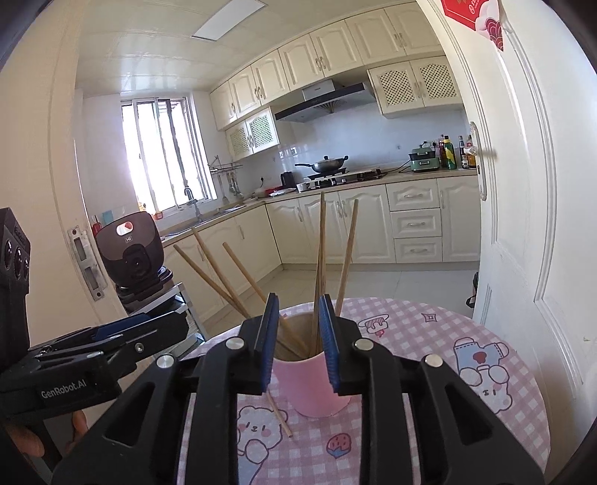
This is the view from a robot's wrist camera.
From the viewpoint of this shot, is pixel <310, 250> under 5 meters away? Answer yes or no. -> Yes
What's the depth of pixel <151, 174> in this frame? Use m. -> 1.88 meters
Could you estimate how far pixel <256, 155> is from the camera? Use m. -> 2.69 meters
